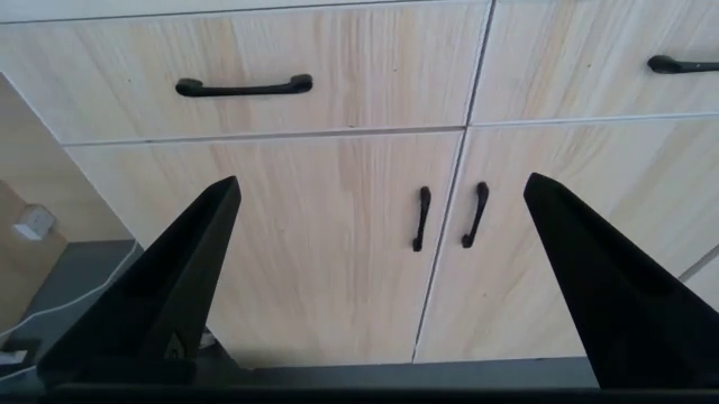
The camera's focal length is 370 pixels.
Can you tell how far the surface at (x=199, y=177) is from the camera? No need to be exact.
45 cm

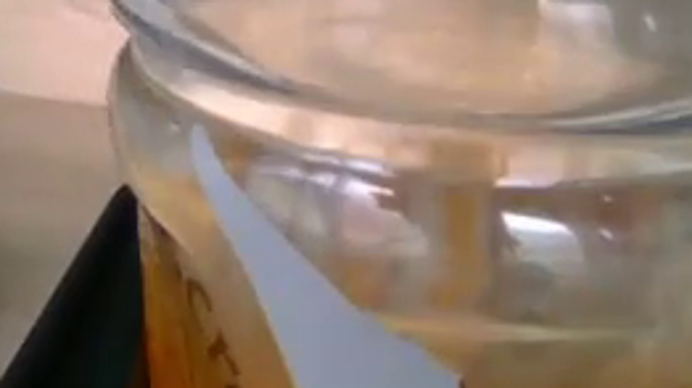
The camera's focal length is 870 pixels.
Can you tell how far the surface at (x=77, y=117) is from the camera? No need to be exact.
66 cm

